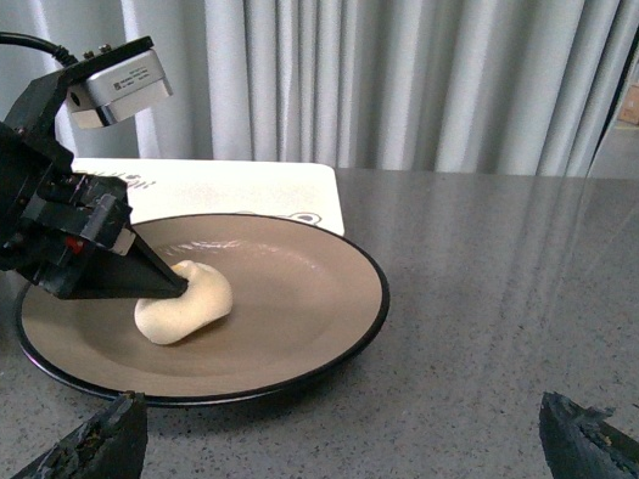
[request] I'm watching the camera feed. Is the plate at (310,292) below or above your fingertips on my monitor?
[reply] above
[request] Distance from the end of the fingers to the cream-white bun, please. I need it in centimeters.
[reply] 19.7 cm
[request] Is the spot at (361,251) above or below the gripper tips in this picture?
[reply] above
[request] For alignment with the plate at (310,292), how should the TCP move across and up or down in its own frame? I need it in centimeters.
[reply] right: 0.3 cm, down: 9.7 cm
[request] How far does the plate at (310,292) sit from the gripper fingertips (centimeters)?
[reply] 24.0 cm
